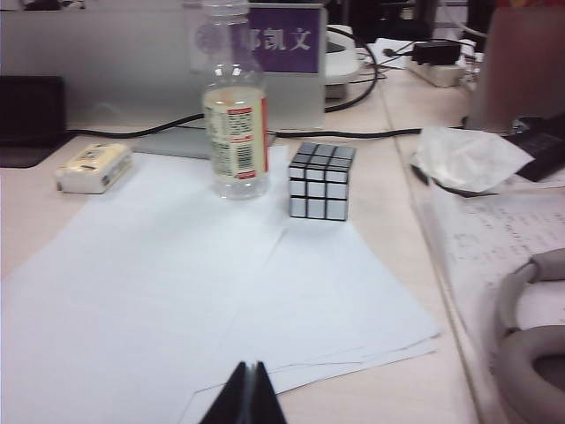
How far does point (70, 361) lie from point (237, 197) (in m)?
0.224

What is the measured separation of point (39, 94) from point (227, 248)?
1.425 feet

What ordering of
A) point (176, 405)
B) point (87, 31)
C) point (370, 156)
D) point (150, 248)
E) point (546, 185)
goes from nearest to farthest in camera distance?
point (176, 405)
point (150, 248)
point (546, 185)
point (370, 156)
point (87, 31)

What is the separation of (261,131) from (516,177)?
299 millimetres

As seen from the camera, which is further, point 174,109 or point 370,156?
point 174,109

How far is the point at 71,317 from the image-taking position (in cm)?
30.7

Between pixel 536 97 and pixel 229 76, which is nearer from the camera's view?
pixel 229 76

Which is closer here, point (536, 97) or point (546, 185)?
point (546, 185)

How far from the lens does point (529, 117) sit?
1.879 ft

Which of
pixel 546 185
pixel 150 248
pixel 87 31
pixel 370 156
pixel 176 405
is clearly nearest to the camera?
pixel 176 405

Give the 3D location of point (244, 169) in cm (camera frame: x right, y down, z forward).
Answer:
(-4.5, -4.4, 42.4)

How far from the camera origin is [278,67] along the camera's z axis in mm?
559

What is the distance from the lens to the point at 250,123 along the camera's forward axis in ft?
1.313

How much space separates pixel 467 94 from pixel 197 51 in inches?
18.99

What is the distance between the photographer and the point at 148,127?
0.623m

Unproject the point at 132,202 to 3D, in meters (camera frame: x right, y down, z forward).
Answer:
(-0.170, -0.009, 0.443)

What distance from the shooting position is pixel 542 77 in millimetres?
542

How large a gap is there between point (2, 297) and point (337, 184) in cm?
30.0

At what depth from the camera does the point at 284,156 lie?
52.9cm

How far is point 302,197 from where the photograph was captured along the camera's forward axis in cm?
39.9

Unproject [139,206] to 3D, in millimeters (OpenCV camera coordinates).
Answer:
(-161, -5, 437)

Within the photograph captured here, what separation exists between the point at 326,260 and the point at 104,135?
41.8cm

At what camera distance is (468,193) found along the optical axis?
0.427 metres
